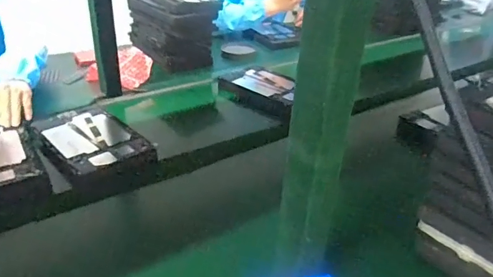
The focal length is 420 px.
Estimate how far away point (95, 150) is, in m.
0.817
